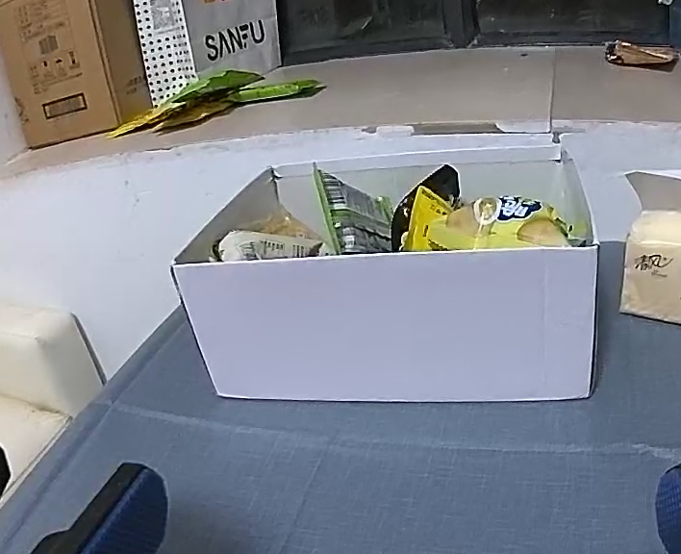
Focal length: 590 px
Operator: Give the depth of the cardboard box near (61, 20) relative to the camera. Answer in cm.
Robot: 83.0 centimetres
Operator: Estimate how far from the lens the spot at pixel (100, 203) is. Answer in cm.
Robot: 79.6 centimetres
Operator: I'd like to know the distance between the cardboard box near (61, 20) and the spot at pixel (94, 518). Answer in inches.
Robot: 38.2 inches
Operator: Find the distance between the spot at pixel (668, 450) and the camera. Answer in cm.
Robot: 32.2 centimetres
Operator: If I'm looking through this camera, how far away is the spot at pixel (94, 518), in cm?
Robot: 8.8 centimetres
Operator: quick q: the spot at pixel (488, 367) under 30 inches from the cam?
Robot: Yes
